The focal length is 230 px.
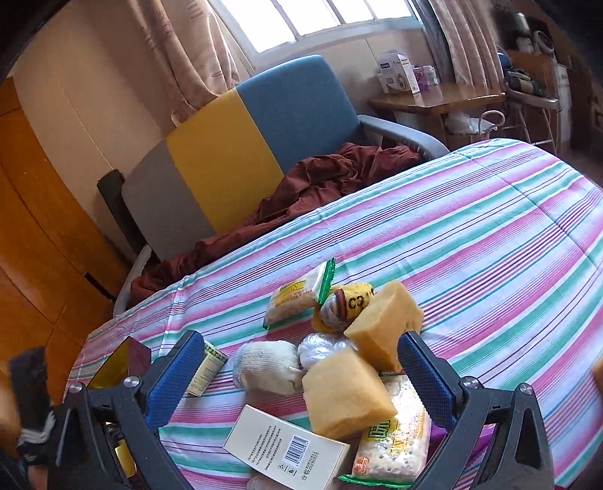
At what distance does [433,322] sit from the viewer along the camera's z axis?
20.1 centimetres

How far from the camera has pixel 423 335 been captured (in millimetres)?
198

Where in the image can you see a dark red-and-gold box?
[124,358]

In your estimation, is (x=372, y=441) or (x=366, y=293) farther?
(x=366, y=293)

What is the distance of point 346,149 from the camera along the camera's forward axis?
0.598 m

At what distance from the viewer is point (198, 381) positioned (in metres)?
0.248

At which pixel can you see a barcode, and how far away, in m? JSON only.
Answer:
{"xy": [297, 450], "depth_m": 0.128}

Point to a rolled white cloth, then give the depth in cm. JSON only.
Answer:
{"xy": [268, 366], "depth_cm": 20.7}

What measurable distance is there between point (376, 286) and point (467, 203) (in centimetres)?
20.2

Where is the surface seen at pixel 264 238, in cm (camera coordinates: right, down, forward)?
(-6.9, -4.8, 44.4)

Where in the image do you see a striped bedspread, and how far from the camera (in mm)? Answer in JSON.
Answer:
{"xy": [489, 233], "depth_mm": 227}

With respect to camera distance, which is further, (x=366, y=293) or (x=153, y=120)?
(x=153, y=120)

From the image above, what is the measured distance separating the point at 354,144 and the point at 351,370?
0.625 metres

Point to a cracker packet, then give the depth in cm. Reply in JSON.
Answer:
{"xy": [391, 437], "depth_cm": 11.7}

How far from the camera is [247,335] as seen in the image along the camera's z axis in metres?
0.299

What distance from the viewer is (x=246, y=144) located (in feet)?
2.604

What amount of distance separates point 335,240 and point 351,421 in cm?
26.5

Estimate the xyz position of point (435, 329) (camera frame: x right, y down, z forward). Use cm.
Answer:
(13.4, 6.6, 19.6)

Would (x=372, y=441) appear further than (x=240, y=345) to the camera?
No

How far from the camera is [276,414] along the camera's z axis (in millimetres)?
204

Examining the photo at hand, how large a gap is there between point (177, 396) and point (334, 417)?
109 mm

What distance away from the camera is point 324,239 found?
36.4 cm
